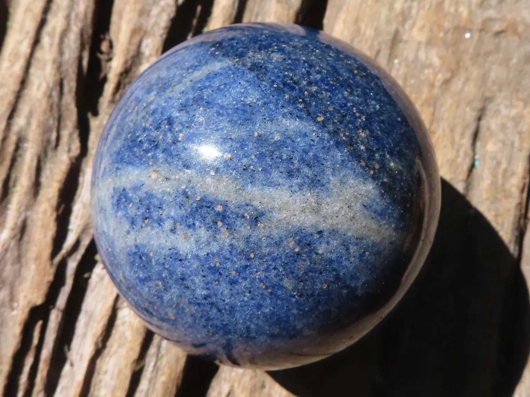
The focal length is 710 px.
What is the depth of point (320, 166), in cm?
10.7
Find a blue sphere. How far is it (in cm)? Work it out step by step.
Position in the image: (264, 195)
Opposite edges: (107, 270), (420, 121)
Size in the image = sqrt((420 - 107)^2 + (270 - 121)^2) = 347 px
Actual size ≈ 5.4 cm
Depth = focal length * actual size / size in the image = 710 * 5.4 / 347 = 11.0 cm
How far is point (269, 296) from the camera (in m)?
0.109
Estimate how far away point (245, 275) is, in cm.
10.8
